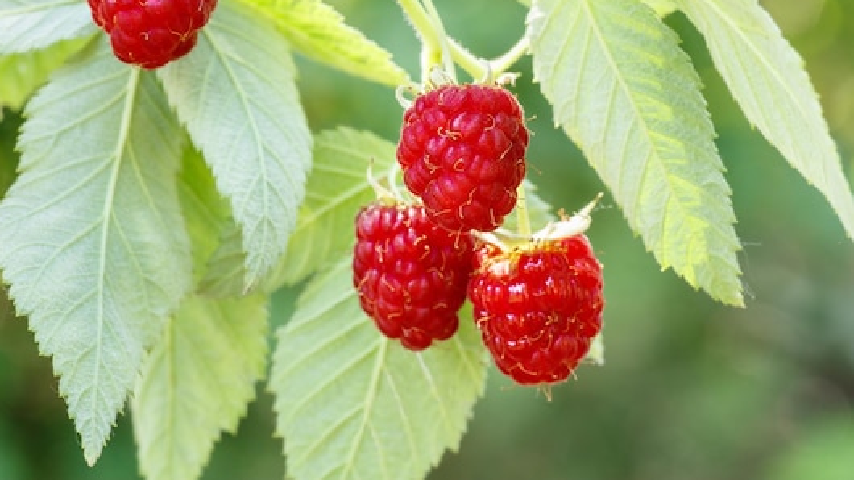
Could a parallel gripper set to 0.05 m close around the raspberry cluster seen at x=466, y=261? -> Yes.
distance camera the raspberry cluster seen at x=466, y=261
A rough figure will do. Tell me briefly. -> The camera is 0.29 m from the raspberry cluster seen at x=466, y=261.
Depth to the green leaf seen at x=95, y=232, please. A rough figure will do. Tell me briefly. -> About 0.28 m.
